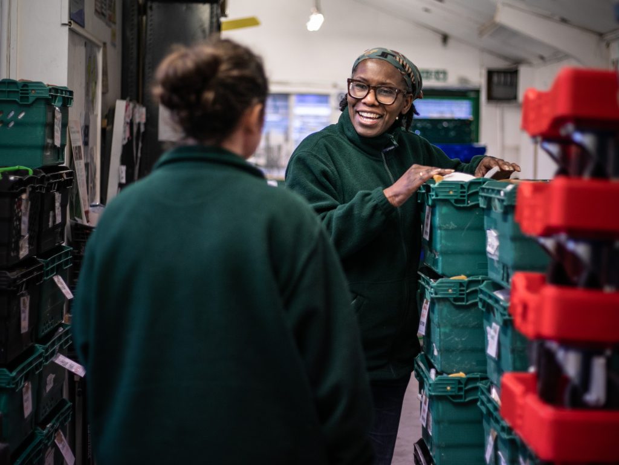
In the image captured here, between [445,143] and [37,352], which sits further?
[445,143]

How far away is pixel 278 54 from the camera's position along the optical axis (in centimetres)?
999

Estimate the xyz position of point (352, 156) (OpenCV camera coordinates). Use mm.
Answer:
(159, -283, 2633)

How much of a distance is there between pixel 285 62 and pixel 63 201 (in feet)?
23.7

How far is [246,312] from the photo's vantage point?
1350 millimetres

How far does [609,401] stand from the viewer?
4.41 feet

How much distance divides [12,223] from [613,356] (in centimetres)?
200

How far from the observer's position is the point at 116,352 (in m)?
1.41

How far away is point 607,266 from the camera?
1.32 meters

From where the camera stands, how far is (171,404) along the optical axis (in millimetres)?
1354

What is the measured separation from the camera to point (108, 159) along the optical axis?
497 cm

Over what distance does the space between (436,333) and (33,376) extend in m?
1.57

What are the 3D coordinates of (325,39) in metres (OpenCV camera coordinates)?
(0.23, -2.72, 9.98)

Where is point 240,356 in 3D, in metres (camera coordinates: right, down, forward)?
(-0.13, 0.24, 1.35)

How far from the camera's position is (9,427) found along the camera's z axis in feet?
8.23

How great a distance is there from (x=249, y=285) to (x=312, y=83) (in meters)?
8.90

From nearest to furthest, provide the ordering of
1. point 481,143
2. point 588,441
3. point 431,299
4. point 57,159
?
point 588,441, point 431,299, point 57,159, point 481,143

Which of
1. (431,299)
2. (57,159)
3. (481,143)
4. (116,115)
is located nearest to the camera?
(431,299)

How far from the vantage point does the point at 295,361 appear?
1.37 meters

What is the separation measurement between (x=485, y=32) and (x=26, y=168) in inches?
265

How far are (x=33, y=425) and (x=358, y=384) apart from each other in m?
1.87

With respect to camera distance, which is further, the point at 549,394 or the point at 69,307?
the point at 69,307

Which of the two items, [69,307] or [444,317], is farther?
[69,307]
